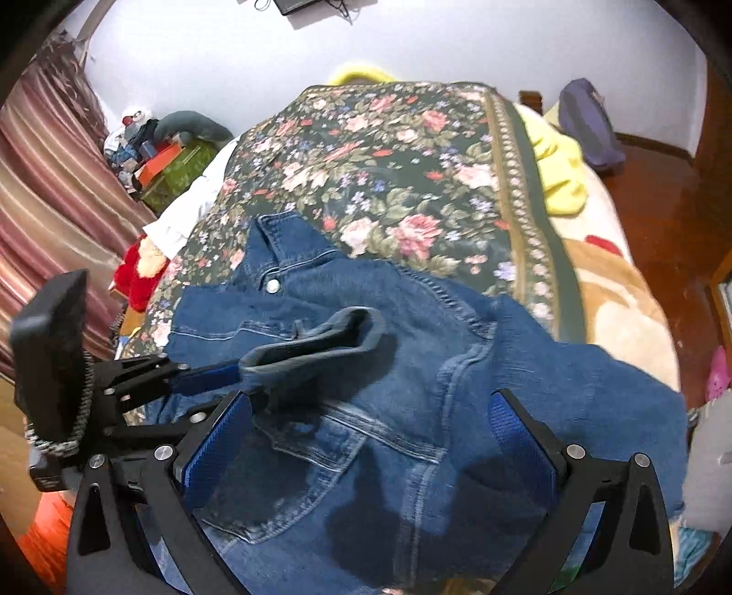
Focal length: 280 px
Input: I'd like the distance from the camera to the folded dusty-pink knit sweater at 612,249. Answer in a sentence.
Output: I can't find the folded dusty-pink knit sweater in this picture.
Input: Quick one: depth of the spot at 254,467? Tell me briefly.
Output: That's 209 mm.
Input: Depth reading at the yellow cloth at 561,183? Tell me briefly.
Output: Looks like 280 mm.
Input: Where in the image do you see a bed, and how far from the camera (in millimeters)?
Output: 609,293, 177 mm
Input: Point to a floral bedspread.
Output: 389,151
Input: Find a denim jacket. Give the pixel, then the depth in millimeters.
Output: 366,366, 224 mm
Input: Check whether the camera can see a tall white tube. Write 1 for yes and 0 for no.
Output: 0
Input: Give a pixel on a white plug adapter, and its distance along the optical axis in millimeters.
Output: I can't tell, because I don't see any white plug adapter.
